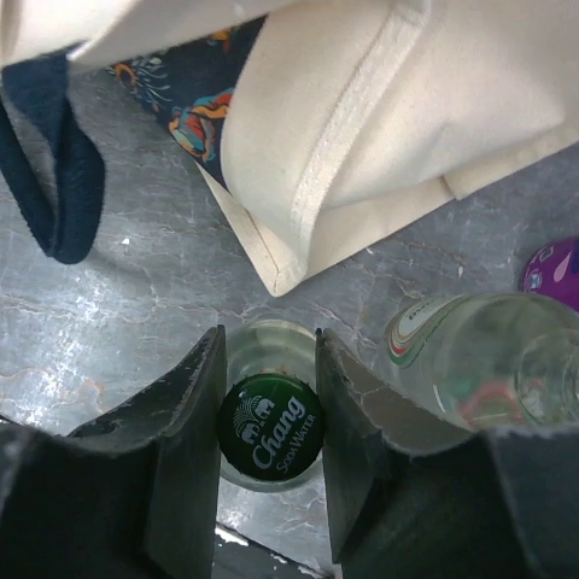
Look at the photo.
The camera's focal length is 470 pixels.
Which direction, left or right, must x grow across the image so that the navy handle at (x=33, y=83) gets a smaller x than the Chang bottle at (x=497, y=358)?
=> right
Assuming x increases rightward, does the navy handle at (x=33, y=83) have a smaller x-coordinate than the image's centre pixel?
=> yes
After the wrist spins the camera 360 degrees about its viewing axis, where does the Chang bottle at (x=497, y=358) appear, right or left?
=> right
